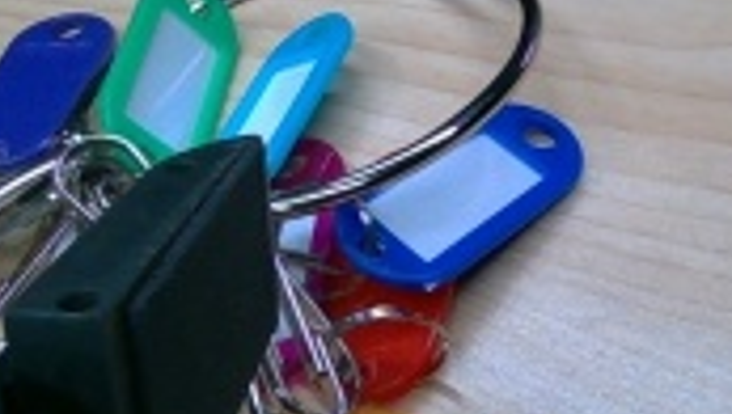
Give the 3D distance separating the spot at pixel (294, 407) and the spot at pixel (35, 268).
52 mm

what is distance of the spot at pixel (514, 61) to the camera
140 mm

Is the spot at pixel (294, 407) more than 80 mm from where the picture was taken? Reply YES or NO.
YES

How far is the spot at pixel (704, 213) from me, looking through this camera?
142 mm

